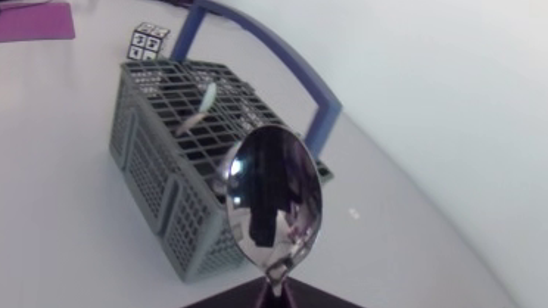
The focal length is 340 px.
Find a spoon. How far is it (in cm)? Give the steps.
Position in the image: (274, 190)
Edge pixels: (227, 211), (320, 211)
Size in the image = 320 - 227 = 93 px
True size ~ 2.7 cm
Depth = focal length * true size / size in the image = 340 * 2.7 / 93 = 9.9 cm
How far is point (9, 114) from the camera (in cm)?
33.7
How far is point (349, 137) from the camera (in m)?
0.723
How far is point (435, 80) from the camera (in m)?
0.639
